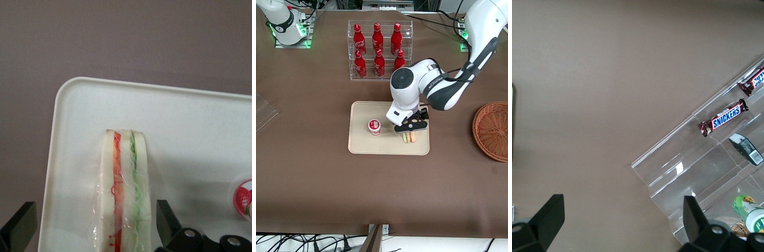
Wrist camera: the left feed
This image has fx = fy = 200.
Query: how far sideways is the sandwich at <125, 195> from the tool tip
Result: 2.6 cm right
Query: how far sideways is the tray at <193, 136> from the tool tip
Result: 11.3 cm right
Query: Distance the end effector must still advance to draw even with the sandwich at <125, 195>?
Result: 2.2 cm
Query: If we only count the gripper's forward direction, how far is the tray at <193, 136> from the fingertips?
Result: 8.8 cm
